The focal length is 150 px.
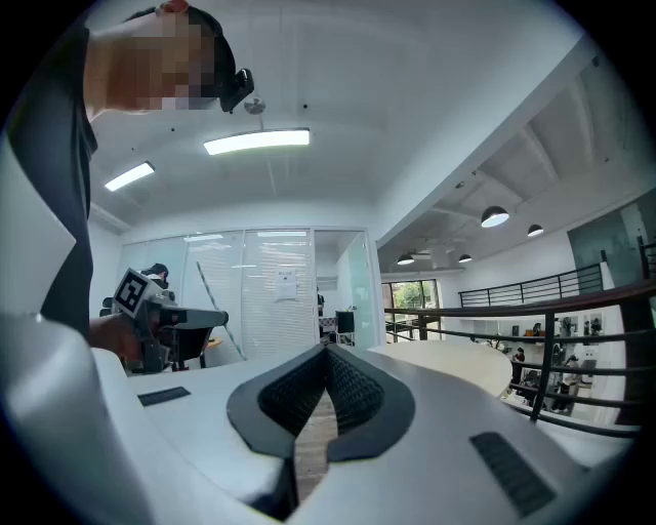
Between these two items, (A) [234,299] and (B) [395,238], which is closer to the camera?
(A) [234,299]

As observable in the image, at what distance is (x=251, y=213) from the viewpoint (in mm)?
2243

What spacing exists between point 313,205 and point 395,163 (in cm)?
137.1

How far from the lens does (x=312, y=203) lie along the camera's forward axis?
2.418 m

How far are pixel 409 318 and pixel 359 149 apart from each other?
5739 mm

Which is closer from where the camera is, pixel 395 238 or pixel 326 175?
pixel 326 175

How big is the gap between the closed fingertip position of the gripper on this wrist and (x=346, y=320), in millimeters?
3233

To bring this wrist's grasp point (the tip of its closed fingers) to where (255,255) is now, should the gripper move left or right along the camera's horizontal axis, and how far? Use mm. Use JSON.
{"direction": "left", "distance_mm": 1061}

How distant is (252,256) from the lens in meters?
2.101

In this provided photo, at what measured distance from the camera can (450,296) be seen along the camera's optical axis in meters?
5.363

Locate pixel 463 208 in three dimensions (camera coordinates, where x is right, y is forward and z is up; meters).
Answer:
(3.794, 3.431, 1.564)

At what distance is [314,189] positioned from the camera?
247.9 centimetres

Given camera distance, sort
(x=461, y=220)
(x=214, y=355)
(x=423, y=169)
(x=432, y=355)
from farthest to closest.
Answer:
(x=461, y=220) → (x=214, y=355) → (x=423, y=169) → (x=432, y=355)

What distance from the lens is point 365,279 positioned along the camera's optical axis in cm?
244.8

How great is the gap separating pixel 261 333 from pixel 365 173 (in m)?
3.132

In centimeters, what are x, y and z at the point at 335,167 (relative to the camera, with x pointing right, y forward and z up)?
(10.5, 244.6, 168.0)

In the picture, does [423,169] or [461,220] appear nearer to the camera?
[423,169]

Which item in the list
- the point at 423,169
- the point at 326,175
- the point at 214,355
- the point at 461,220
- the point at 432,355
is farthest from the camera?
the point at 461,220

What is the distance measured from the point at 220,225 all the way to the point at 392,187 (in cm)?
263.8

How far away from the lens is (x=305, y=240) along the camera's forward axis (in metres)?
2.277

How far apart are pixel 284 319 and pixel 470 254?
703.4cm

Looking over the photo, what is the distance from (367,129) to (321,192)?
1.209 m

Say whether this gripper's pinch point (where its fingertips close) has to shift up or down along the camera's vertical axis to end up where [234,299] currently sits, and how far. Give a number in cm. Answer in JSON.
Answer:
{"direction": "down", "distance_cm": 44.9}

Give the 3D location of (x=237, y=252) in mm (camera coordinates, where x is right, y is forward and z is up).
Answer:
(-1355, 2073, 163)

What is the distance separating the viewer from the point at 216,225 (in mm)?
2123

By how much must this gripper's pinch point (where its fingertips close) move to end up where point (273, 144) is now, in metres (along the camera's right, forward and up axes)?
(-0.587, 1.231, 1.315)

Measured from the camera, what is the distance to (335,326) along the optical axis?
3.535m
